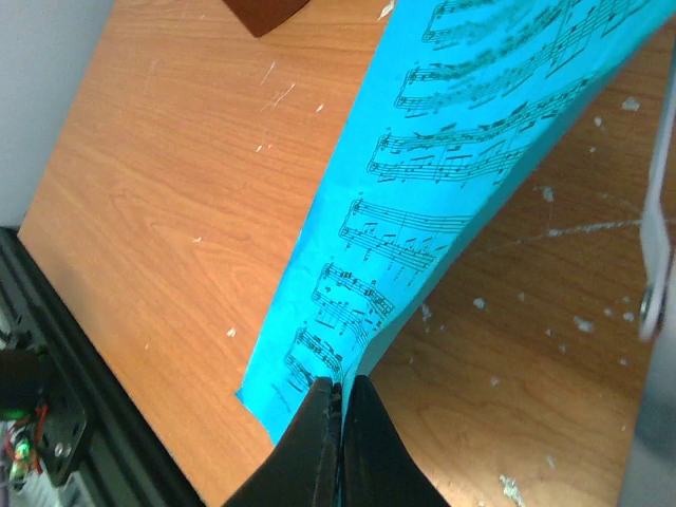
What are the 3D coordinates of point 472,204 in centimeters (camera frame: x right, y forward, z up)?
(6.2, 19.0, 2.2)

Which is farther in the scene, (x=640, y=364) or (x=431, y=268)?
(x=431, y=268)

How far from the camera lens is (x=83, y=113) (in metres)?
0.48

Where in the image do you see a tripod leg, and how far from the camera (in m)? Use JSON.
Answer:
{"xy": [657, 242], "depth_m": 0.151}

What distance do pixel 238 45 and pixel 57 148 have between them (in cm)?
32.2

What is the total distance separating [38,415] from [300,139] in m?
0.34

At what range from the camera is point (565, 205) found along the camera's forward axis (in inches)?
6.81

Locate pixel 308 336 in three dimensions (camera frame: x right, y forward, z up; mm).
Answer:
(-16, 230, -47)

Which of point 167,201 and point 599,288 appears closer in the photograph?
point 599,288

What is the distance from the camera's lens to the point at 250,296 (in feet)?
0.87

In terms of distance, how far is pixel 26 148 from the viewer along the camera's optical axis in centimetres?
56.3

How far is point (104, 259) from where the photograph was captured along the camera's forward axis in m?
0.38

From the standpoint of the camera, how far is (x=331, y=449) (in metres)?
0.07

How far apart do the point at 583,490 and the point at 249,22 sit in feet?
1.11

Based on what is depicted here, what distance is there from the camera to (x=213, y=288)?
28.8 cm

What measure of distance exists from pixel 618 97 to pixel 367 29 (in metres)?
0.15

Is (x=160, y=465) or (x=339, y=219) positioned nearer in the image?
(x=339, y=219)

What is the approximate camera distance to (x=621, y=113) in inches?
6.61
